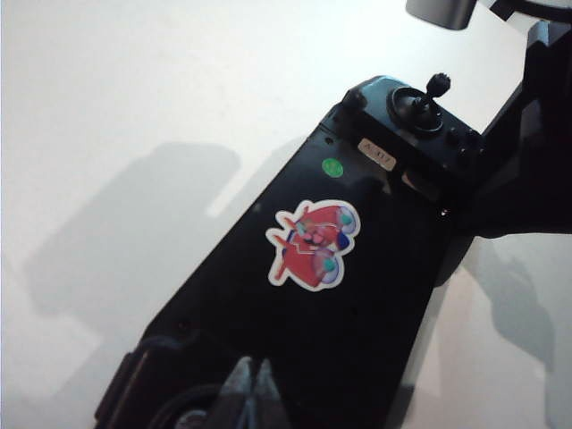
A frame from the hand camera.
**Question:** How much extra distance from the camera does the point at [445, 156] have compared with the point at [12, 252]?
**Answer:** 4.5 cm

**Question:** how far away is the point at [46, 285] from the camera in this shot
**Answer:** 14.5 cm

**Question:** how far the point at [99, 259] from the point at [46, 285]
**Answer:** 1.9 cm

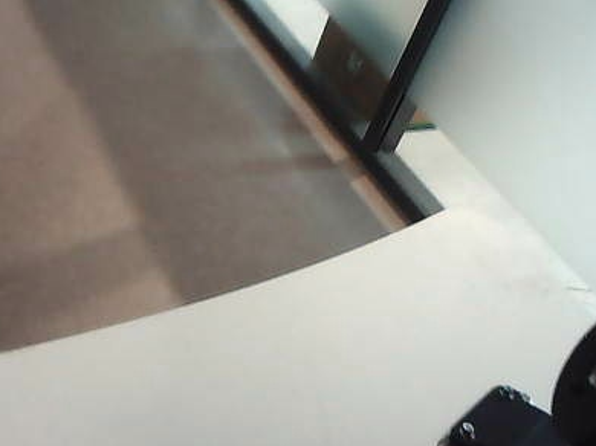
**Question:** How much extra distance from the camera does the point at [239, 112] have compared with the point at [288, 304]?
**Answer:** 161.9 cm

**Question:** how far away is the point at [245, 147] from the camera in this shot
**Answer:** 204.1 cm

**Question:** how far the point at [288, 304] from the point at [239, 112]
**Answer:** 167.9 cm

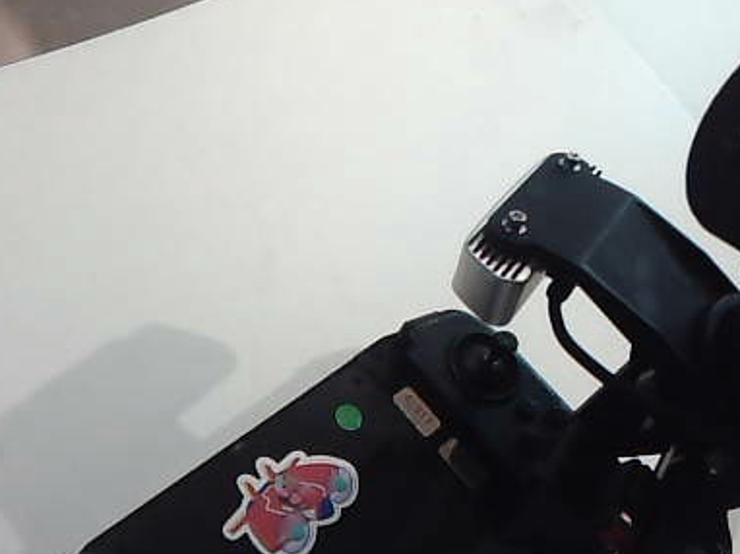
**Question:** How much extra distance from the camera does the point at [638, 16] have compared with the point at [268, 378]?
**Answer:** 100.3 cm

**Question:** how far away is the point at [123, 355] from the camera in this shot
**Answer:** 32.8 cm

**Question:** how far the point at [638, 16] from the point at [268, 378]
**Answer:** 118.1 cm

